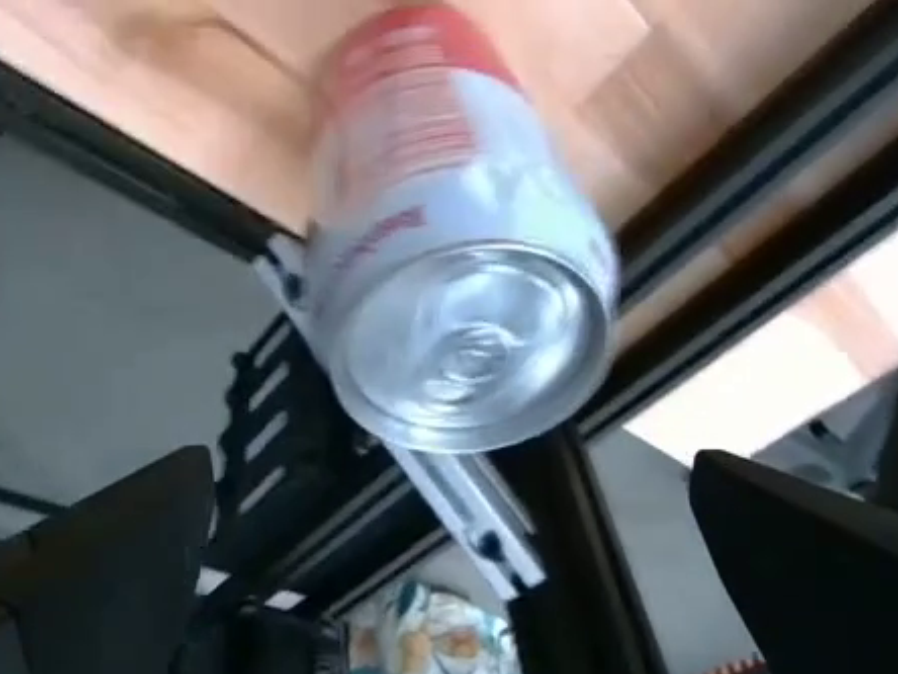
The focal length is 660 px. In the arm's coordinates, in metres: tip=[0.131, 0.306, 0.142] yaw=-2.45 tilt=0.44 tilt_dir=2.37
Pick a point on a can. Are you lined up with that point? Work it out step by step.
Can: at (454, 280)
Where the gripper would land: (455, 358)
Offset right in the image ≈ -0.002 m
Offset up in the image ≈ 0.017 m
Image right, in the arm's axes = (cos(yaw), sin(yaw)) = (cos(-2.45), sin(-2.45)) = (-0.770, -0.638)
Image up, in the arm's axes = (-sin(yaw), cos(yaw)) = (0.638, -0.770)
Move = offset right × image right + offset up × image up = -0.002 × (-0.770, -0.638) + 0.017 × (0.638, -0.770) = (0.012, -0.012) m
Goal = tip + move = (0.131, 0.306) + (0.012, -0.012) = (0.143, 0.294) m
Length of the move = √(0.012² + (-0.012)²) = 0.017 m
Lined up (within 0.02 m)? 0.017 < 0.02, so yes
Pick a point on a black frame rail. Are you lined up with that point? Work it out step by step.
Black frame rail: at (573, 539)
Where the gripper would land: (455, 358)
Offset right in the image ≈ 0.047 m
Offset up in the image ≈ -0.108 m
Image right, in the arm's axes = (cos(yaw), sin(yaw)) = (cos(-2.45), sin(-2.45)) = (-0.770, -0.638)
Image up, in the arm's axes = (-sin(yaw), cos(yaw)) = (0.638, -0.770)
Move = offset right × image right + offset up × image up = 0.047 × (-0.770, -0.638) + (-0.108) × (0.638, -0.770) = (-0.105, 0.053) m
Goal = tip + move = (0.131, 0.306) + (-0.105, 0.053) = (0.026, 0.359) m
Length of the move = √((-0.105)² + 0.053²) = 0.118 m
Lined up (within 0.02 m)? 0.118 ≥ 0.02, so no
